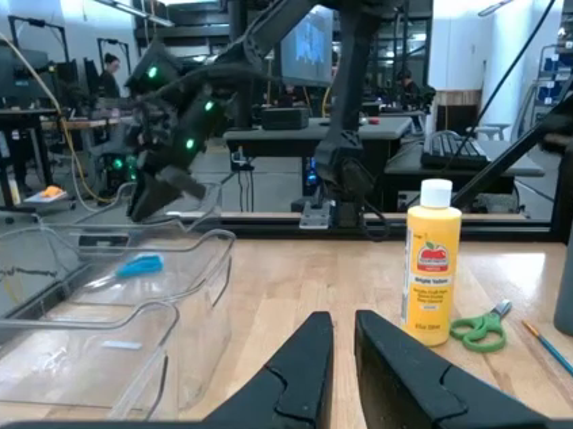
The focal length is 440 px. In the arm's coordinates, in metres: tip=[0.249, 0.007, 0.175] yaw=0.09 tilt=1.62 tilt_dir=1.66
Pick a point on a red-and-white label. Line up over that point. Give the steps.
Red-and-white label: pixel (432, 257)
Going straight down, the gripper lands: below the picture
Offset right in the picture ≈ 0.112 m
Offset up in the picture ≈ 0.287 m
Picture right, in the arm's axes = (cos(yaw), sin(yaw)) = (cos(0.09), sin(0.09)) = (0.996, 0.090)
Picture up, in the arm's axes = (-sin(yaw), cos(yaw)) = (-0.090, 0.996)
Move = offset right × picture right + offset up × picture up = 0.112 × (0.996, 0.090) + 0.287 × (-0.090, 0.996) = (0.086, 0.296) m
Target = tip + move = (0.249, 0.007) + (0.086, 0.296) = (0.335, 0.303) m
Distance to move = √(0.086² + 0.296²) = 0.308 m
Lined up before moving (within 0.02 m)? 0.308 ≥ 0.02, so no
